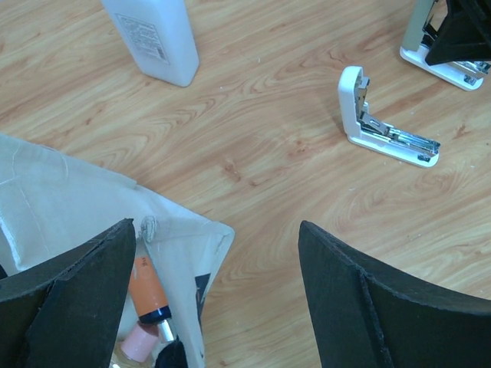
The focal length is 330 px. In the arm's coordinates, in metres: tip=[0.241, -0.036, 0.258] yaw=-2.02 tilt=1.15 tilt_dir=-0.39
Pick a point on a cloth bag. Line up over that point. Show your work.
Cloth bag: at (13, 195)
Going straight down, the gripper lands at: (244, 255)
Error right in the picture ≈ -0.117 m
Error up in the picture ≈ 0.020 m
Picture right, in the arm's axes = (cos(yaw), sin(yaw)) = (cos(-2.02), sin(-2.02)) = (-0.434, -0.901)
Picture up, in the arm's axes = (-sin(yaw), cos(yaw)) = (0.901, -0.434)
Move = error right × picture right + error up × picture up = -0.117 × (-0.434, -0.901) + 0.020 × (0.901, -0.434) = (0.069, 0.097) m
Goal = tip + move = (0.241, -0.036) + (0.069, 0.097) = (0.310, 0.061) m
Distance to move = √(0.069² + 0.097²) = 0.119 m
Lined up before the move (within 0.02 m)? 0.119 ≥ 0.02, so no
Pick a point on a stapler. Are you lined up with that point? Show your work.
Stapler: at (372, 133)
Going straight down, the gripper lands at: (244, 255)
Error right in the picture ≈ 0.151 m
Error up in the picture ≈ 0.136 m
Picture right, in the arm's axes = (cos(yaw), sin(yaw)) = (cos(-2.02), sin(-2.02)) = (-0.434, -0.901)
Picture up, in the arm's axes = (-sin(yaw), cos(yaw)) = (0.901, -0.434)
Move = error right × picture right + error up × picture up = 0.151 × (-0.434, -0.901) + 0.136 × (0.901, -0.434) = (0.057, -0.195) m
Goal = tip + move = (0.241, -0.036) + (0.057, -0.195) = (0.298, -0.231) m
Distance to move = √(0.057² + (-0.195)²) = 0.203 m
Lined up (within 0.02 m)? 0.203 ≥ 0.02, so no
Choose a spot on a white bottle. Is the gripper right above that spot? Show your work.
White bottle: at (151, 21)
Going straight down, the gripper lands at: (244, 255)
Error right in the picture ≈ -0.084 m
Error up in the picture ≈ 0.222 m
Picture right, in the arm's axes = (cos(yaw), sin(yaw)) = (cos(-2.02), sin(-2.02)) = (-0.434, -0.901)
Picture up, in the arm's axes = (-sin(yaw), cos(yaw)) = (0.901, -0.434)
Move = error right × picture right + error up × picture up = -0.084 × (-0.434, -0.901) + 0.222 × (0.901, -0.434) = (0.236, -0.021) m
Goal = tip + move = (0.241, -0.036) + (0.236, -0.021) = (0.477, -0.057) m
Distance to move = √(0.236² + (-0.021)²) = 0.237 m
Lined up (within 0.02 m)? 0.237 ≥ 0.02, so no
